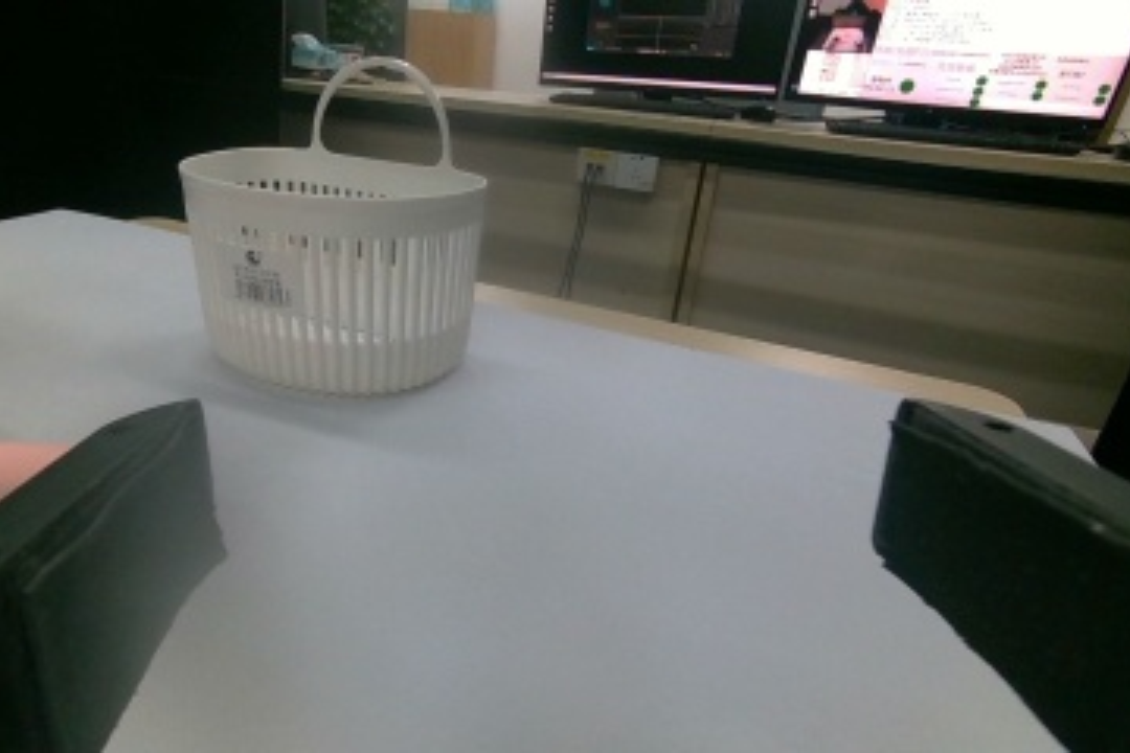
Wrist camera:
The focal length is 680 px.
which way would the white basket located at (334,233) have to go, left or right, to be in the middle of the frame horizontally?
right
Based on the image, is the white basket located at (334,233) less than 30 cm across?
yes
